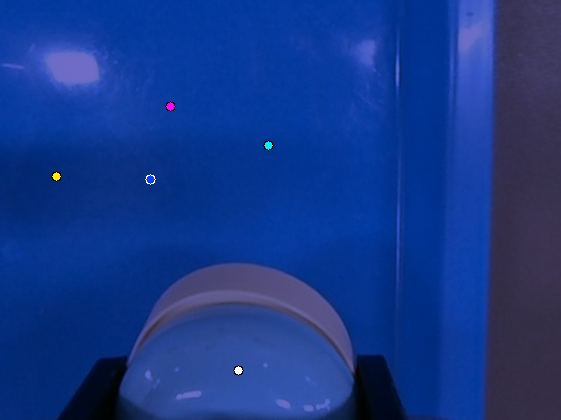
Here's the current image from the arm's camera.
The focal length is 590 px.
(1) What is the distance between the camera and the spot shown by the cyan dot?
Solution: The depth is 205 mm.
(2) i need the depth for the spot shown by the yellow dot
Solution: Roughly 214 mm from the viewpoint.
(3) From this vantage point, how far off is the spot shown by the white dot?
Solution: Close to 125 mm.
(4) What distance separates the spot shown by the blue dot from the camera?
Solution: Close to 211 mm.
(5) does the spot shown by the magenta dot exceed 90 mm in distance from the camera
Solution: yes
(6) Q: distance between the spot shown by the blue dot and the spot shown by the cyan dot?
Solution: It's about 45 mm.
